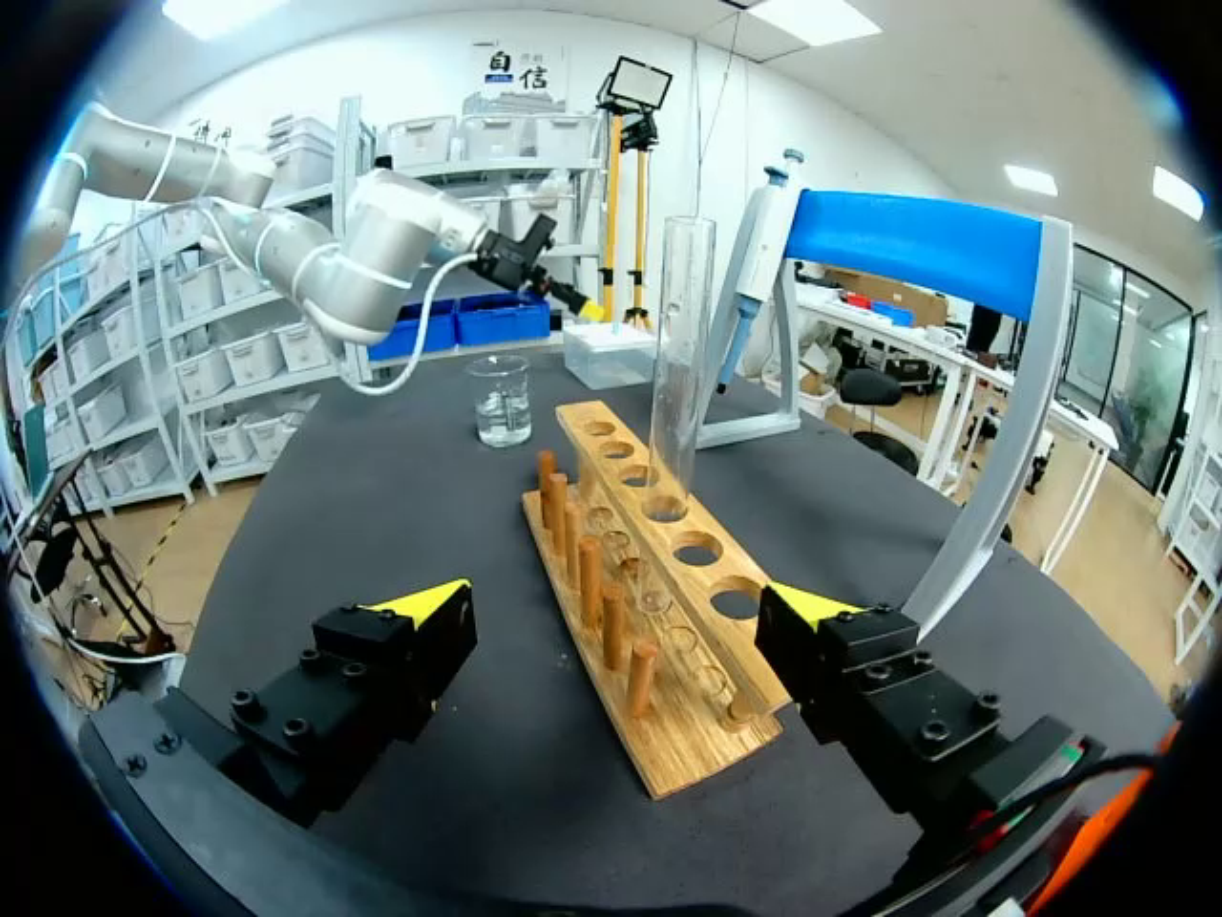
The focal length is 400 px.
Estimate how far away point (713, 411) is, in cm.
50.3
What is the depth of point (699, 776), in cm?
12.8
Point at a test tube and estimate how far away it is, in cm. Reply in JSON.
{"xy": [690, 239], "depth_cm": 12.7}
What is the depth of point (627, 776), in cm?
14.0
